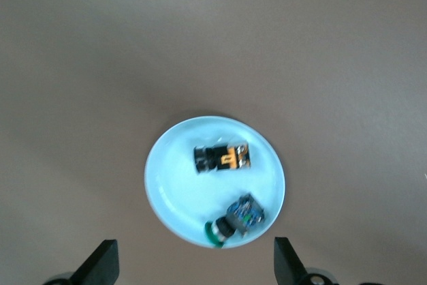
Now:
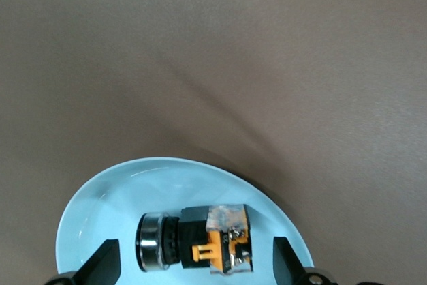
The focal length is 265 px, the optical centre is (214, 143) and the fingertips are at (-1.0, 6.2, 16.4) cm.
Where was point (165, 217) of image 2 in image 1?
[206, 148]
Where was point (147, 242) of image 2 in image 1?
[199, 158]
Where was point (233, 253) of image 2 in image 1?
[241, 159]
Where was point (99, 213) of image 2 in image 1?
[167, 152]
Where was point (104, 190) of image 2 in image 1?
[169, 140]
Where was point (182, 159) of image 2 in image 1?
[213, 117]
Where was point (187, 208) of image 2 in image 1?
[216, 144]
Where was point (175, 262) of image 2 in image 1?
[213, 167]
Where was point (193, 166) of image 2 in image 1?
[219, 121]
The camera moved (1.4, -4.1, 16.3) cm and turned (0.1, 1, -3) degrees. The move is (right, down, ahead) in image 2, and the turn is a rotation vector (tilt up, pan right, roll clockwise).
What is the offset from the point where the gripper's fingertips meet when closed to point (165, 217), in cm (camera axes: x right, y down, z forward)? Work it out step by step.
Same point in image 1: (206, 148)
Lens distortion: small
Without the rotation = (206, 148) rotated by (-0.1, -1, 3) degrees = (201, 148)
Shift in y = 148 - 217 = -69 px
Pixels from centre = 148 - 143 = 5 px
Depth = (focal length * move down - pixels from centre * move ahead) / shift = (265 * (-4.1) - 5 * 16.3) / (-69) = (-1086.5 - 81.5) / (-69) = -1168 / (-69) = 16.9 cm
Right of the camera = (x - centre x) * depth / focal length = (165 - 214) * 16.9 / 265 = -3.1 cm
Down from the camera = (y - centre y) * depth / focal length = (217 - 143) * 16.9 / 265 = 4.7 cm
From the fingertips = (right, down, depth) - fingertips = (-3.1, 4.7, 16.9) - (-1.0, 6.2, 16.4) = (-2.1, -1.5, 0.5) cm
Between the fingers? maybe
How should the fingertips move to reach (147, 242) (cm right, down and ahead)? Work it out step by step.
Same point in image 1: (199, 158)
Lens distortion: small
Without the rotation = (199, 158) rotated by (-0.1, -1, 3) degrees = (194, 158)
Shift in y = 158 - 242 = -84 px
Pixels from centre = 158 - 143 = 15 px
Depth = (focal length * move down - pixels from centre * move ahead) / shift = (265 * (-4.1) - 15 * 16.3) / (-84) = (-1086.5 - 244.5) / (-84) = -1331 / (-84) = 15.8 cm
Right of the camera = (x - centre x) * depth / focal length = (147 - 214) * 15.8 / 265 = -4.0 cm
Down from the camera = (y - centre y) * depth / focal length = (242 - 143) * 15.8 / 265 = 5.9 cm
From the fingertips = (right, down, depth) - fingertips = (-4.0, 5.9, 15.8) - (-1.0, 6.2, 16.4) = (-3.0, -0.3, -0.6) cm
Between the fingers? maybe
